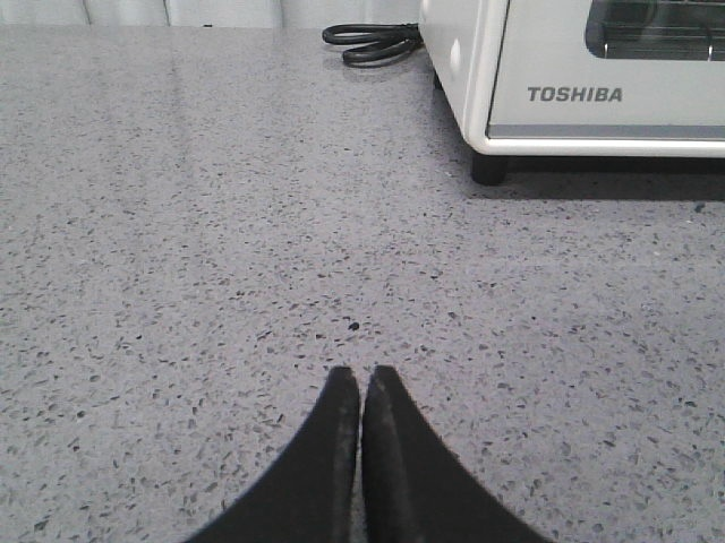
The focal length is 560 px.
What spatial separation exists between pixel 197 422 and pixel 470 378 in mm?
85

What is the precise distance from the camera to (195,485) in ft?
0.489

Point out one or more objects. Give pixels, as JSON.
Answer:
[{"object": "coiled black cable", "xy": [368, 43]}]

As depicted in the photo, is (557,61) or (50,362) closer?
(50,362)

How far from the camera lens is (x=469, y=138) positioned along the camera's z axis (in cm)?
25.2

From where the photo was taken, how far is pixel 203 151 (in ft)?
1.044

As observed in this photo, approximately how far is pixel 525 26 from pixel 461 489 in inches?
7.68

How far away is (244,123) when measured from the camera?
13.85 inches

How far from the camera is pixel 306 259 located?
0.758 ft

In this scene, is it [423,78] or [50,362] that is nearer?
[50,362]

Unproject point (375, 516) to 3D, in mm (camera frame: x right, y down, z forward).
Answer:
(2, 39, 83)

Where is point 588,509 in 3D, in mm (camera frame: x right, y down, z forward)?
(57, 66, 143)

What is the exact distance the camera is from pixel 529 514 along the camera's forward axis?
143 millimetres

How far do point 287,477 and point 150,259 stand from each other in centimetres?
17.7

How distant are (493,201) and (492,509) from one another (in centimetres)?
21.4

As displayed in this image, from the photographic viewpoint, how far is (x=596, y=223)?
0.251 meters

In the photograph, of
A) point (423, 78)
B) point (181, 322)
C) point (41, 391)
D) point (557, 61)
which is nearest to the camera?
point (41, 391)

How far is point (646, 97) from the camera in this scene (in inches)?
9.15
